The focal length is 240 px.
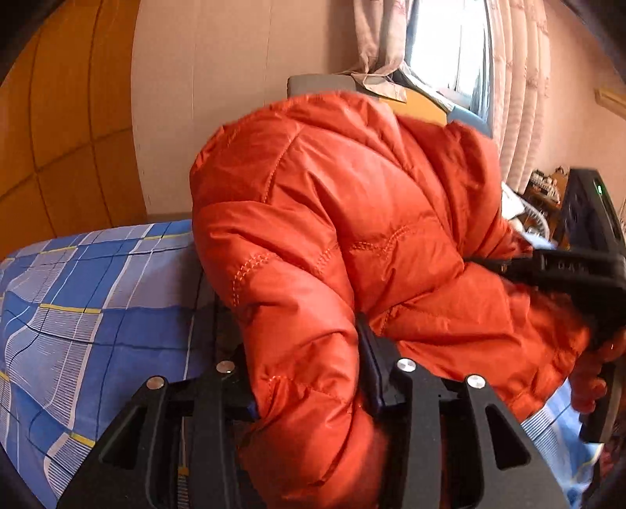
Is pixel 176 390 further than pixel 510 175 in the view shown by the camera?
No

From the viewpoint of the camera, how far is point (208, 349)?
7.36 inches

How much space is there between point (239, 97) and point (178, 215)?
31.66 inches

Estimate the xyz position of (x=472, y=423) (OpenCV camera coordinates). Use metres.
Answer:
(0.048, 0.048, 0.048)

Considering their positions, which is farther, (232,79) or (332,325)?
(232,79)

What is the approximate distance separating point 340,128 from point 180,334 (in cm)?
21.6

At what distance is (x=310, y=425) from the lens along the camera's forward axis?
0.06 m

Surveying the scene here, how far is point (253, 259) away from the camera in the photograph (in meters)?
0.10

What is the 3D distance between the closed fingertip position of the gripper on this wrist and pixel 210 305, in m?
0.14

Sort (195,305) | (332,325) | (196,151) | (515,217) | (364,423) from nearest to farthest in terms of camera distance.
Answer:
(364,423) → (332,325) → (195,305) → (515,217) → (196,151)

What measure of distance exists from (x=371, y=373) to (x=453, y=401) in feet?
0.10

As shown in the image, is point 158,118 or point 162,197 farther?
point 162,197

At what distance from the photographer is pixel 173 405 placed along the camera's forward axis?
6.2 centimetres

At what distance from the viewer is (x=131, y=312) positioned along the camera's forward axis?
8.20 inches

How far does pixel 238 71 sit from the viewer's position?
86.9 cm

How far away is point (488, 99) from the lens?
0.86 metres

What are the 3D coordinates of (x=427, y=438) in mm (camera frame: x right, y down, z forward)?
(30, 46, 45)

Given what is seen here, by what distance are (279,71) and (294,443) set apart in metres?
1.32

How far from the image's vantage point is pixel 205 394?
63 millimetres

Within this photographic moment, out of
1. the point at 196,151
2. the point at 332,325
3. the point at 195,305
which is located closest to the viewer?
the point at 332,325

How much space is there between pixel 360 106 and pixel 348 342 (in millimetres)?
159

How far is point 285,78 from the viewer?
3.051 ft

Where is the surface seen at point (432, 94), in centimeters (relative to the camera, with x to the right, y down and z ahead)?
(57.4, -80.6, 83.7)

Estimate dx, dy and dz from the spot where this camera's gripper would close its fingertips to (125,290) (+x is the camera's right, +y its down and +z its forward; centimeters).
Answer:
(-23.2, -0.1, 10.2)

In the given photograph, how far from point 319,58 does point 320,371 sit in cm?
131.4

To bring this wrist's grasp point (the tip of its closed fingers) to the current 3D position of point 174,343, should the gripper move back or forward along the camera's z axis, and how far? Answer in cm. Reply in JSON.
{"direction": "forward", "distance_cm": 5.6}

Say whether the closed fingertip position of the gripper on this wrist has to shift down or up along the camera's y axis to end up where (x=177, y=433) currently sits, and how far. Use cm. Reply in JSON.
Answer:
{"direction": "down", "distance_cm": 2.5}
